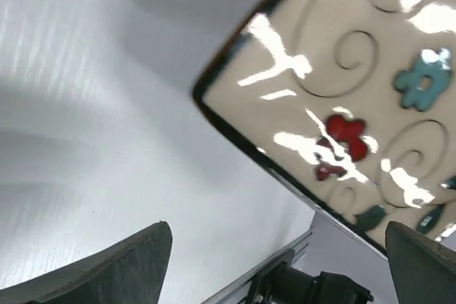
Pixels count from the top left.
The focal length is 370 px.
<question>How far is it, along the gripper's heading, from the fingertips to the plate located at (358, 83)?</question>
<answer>Around 0.067 m forward.</answer>
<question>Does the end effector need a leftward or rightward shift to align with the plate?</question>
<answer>My answer: right.</answer>
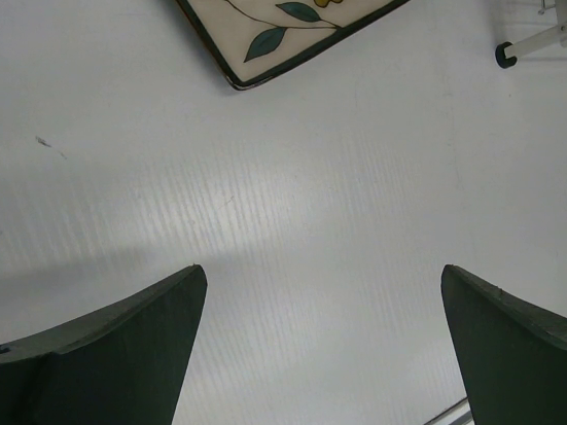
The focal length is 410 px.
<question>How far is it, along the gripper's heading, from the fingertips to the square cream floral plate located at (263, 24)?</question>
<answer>Around 0.180 m forward.</answer>
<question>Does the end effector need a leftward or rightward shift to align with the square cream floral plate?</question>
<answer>My answer: left.</answer>
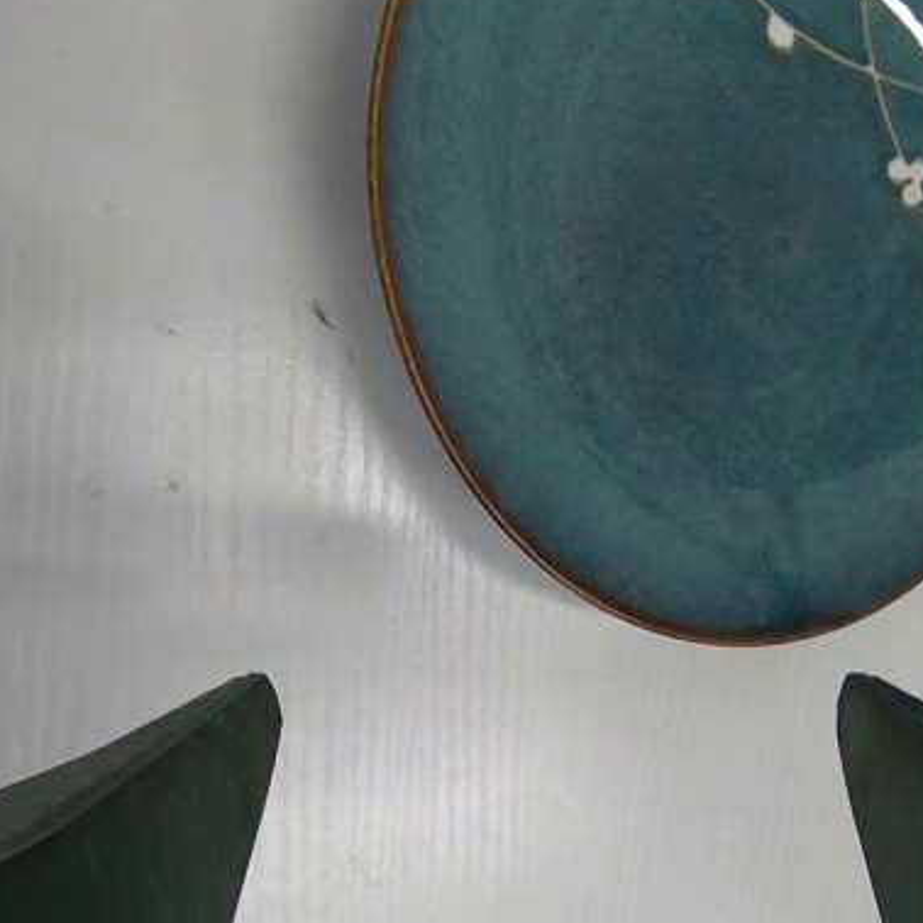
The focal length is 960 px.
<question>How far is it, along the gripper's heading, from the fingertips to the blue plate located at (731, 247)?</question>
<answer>Around 0.147 m forward.</answer>
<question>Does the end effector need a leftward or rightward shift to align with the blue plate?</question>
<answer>My answer: right.</answer>
